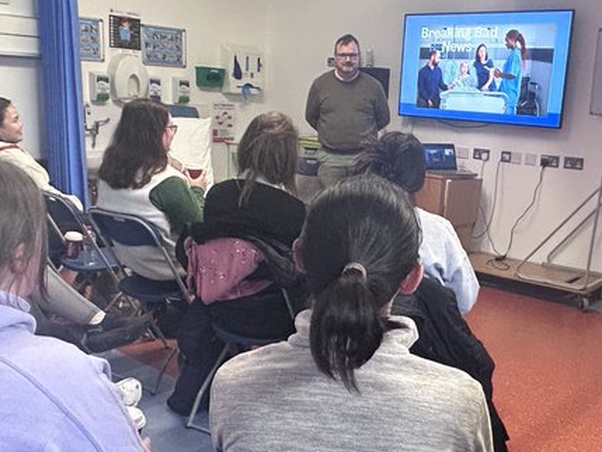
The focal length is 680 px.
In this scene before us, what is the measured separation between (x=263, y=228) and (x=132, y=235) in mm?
732

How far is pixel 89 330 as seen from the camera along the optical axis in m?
2.49

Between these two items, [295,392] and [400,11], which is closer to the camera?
[295,392]

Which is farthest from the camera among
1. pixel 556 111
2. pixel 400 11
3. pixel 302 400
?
pixel 400 11

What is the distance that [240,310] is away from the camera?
7.90 ft

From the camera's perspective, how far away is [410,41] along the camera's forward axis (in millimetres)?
5301

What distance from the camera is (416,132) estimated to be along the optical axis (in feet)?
18.0

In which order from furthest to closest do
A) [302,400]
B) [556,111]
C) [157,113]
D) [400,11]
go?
[400,11] > [556,111] > [157,113] > [302,400]

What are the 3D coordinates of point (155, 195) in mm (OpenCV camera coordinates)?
(-577, -121, 2830)

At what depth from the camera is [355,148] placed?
15.6ft

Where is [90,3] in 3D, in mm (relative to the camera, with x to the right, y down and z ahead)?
(-1581, -1705, 5414)

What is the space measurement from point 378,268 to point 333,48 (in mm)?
5143

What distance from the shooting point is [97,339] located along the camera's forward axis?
2.75 m

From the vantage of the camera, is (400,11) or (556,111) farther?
(400,11)

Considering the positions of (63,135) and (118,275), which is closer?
(118,275)

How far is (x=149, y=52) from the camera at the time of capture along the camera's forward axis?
579cm

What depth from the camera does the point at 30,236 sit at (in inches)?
45.6

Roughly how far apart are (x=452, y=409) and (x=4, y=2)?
14.6ft

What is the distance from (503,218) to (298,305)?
3.16 metres

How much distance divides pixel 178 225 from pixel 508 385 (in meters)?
1.67

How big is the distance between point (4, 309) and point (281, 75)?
5735 mm

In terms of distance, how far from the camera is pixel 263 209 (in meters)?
2.30

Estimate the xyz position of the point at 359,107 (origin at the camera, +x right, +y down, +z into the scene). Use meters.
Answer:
(0.43, -0.82, 4.71)
